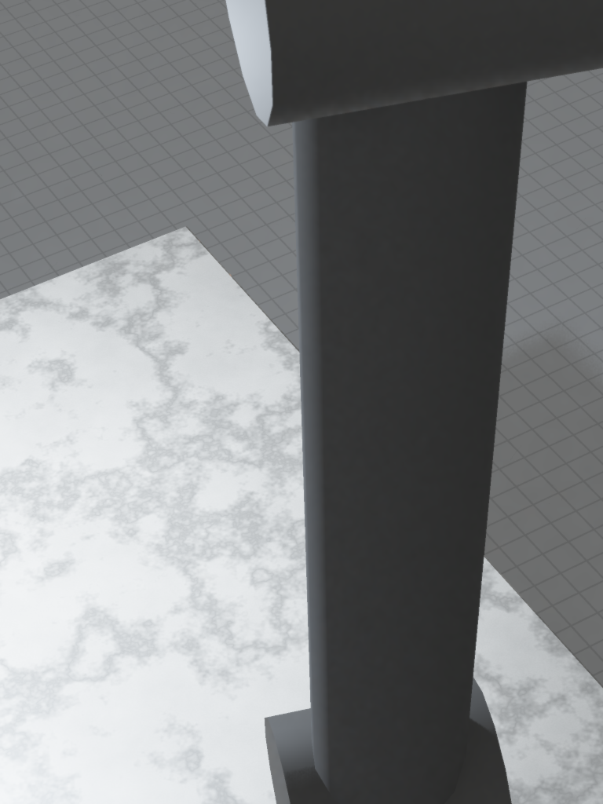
Tell me how far into the scene the surface at column 586, row 754 sits, measured from the camera. Report lengths in metres. Round it. ~1.17 m
quick q: the surface at column 588, row 544 farther from cam than the surface at column 413, row 544? Yes or no? Yes
The surface at column 42, row 32 — depth in metres? Round it. ~3.23 m
From the camera's point of view, is the surface at column 213, row 6 more than 2.2 m away? Yes or no? Yes
Taking depth into account, what's the distance between the surface at column 586, row 754 and the surface at column 301, row 257 in metres? Round it. ~0.58 m
